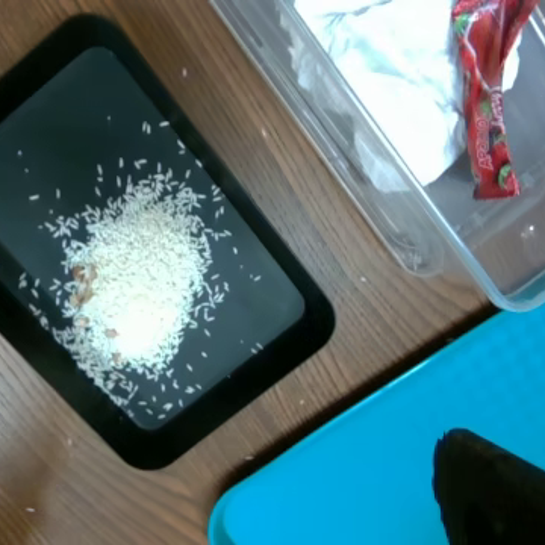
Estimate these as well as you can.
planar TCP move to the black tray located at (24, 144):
12.6 cm to the left, 0.3 cm up.
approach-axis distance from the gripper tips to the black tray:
27.7 cm.
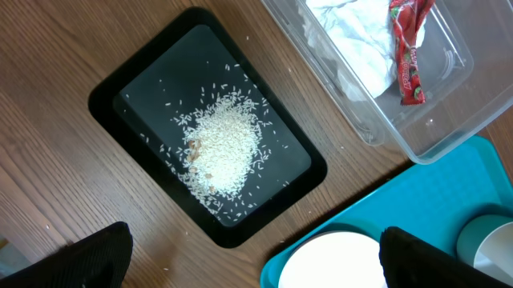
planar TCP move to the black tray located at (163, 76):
12.4 cm to the left, 0.3 cm up.
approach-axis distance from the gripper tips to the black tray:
27.5 cm.
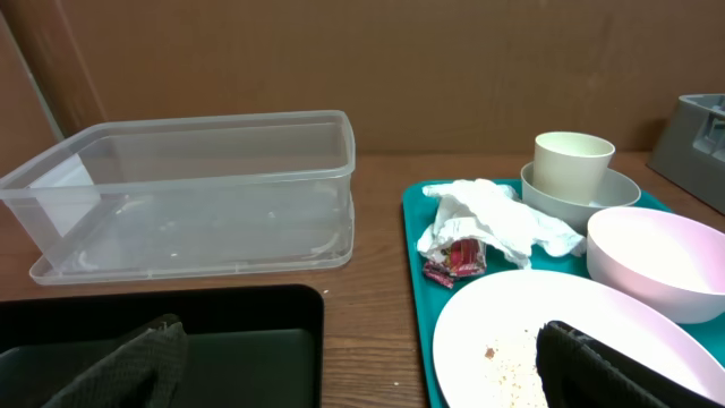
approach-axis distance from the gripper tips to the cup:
28.8 cm.
